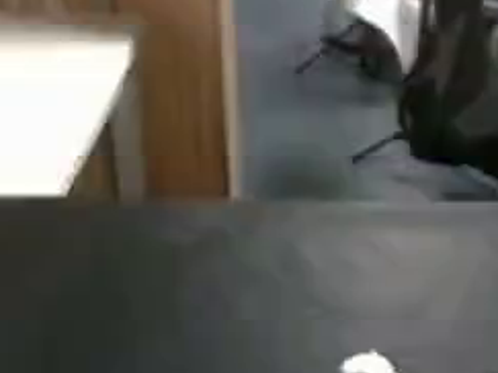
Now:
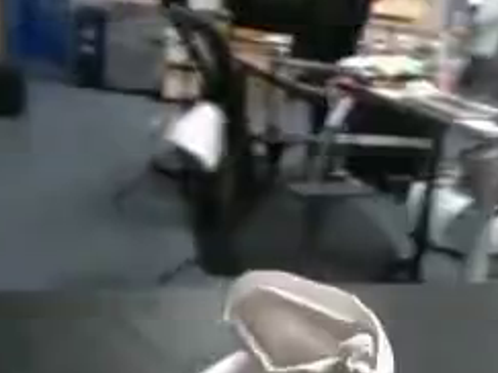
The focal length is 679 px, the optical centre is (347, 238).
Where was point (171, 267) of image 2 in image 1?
[359, 146]
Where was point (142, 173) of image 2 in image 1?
[319, 46]
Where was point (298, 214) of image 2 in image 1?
out of view
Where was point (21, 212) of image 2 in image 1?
hidden
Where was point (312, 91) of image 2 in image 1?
out of view
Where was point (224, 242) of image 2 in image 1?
[440, 127]
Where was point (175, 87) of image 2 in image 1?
out of view
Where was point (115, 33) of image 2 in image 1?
out of view
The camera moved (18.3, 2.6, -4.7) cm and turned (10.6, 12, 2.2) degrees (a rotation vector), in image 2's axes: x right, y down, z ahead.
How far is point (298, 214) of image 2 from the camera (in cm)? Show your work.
In image 1: out of view, so can't triangulate
Depth ≈ 169.4 cm
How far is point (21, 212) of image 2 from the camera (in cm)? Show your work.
In image 1: hidden, so can't triangulate
Depth ≈ 307.5 cm
